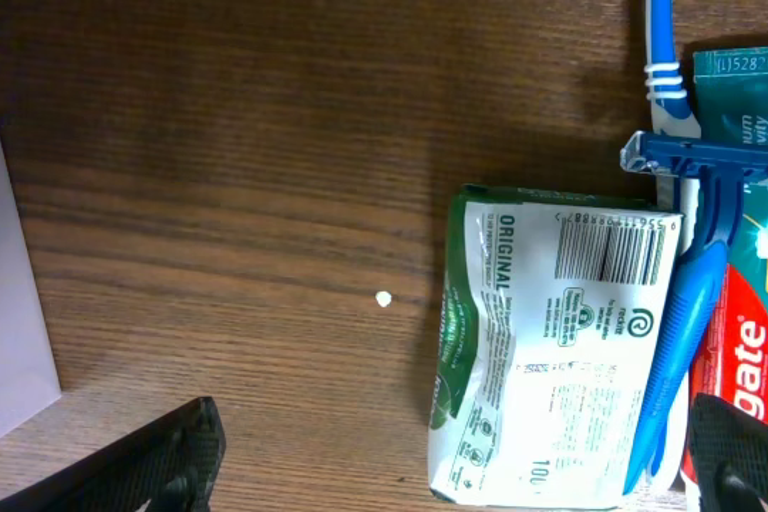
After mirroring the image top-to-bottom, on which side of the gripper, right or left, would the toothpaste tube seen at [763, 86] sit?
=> right
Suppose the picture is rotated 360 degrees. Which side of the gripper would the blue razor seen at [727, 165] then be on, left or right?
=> right
